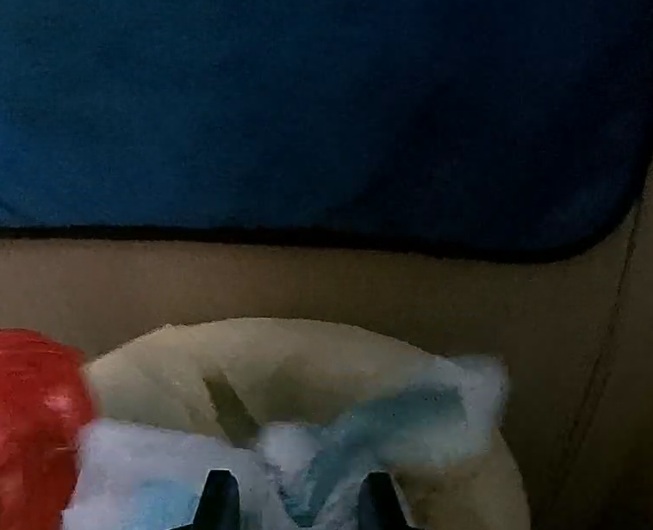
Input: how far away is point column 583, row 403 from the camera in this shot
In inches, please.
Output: 10.1 inches
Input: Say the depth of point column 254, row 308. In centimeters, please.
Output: 25.2 centimeters
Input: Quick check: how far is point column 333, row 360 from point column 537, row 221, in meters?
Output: 0.101 meters
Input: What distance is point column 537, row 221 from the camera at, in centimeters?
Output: 19.9 centimeters
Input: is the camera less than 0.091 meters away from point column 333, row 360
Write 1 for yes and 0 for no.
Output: 0
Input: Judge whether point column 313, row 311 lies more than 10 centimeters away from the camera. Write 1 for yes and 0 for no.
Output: 1
